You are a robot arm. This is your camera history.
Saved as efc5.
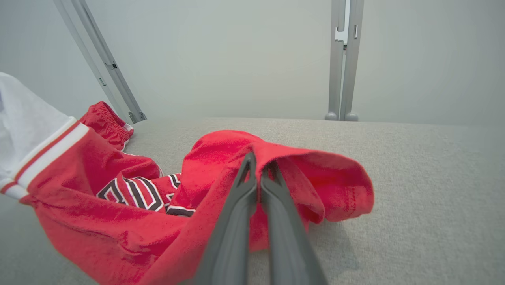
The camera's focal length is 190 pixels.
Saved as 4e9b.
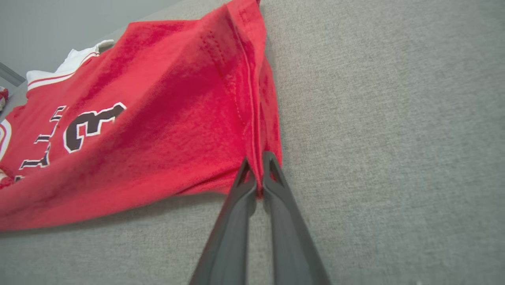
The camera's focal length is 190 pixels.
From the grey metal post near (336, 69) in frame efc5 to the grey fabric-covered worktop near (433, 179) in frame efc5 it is 17.7 inches.
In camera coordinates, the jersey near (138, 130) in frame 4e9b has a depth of 5.9 inches.
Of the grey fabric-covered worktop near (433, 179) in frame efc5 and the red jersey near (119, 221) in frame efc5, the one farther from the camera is the grey fabric-covered worktop.
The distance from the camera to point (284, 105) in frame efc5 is 28.5 inches.
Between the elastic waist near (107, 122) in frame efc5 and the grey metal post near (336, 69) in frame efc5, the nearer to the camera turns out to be the elastic waist.
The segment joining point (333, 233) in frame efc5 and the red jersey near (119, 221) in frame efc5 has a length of 8.4 inches.
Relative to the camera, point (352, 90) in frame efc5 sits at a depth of 24.1 inches.
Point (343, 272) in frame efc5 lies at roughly 6.8 inches from the camera.
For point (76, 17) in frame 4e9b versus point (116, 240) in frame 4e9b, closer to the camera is point (116, 240) in frame 4e9b.
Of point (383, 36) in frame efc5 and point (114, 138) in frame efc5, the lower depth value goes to point (114, 138) in frame efc5.
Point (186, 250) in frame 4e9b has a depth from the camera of 5.0 inches.
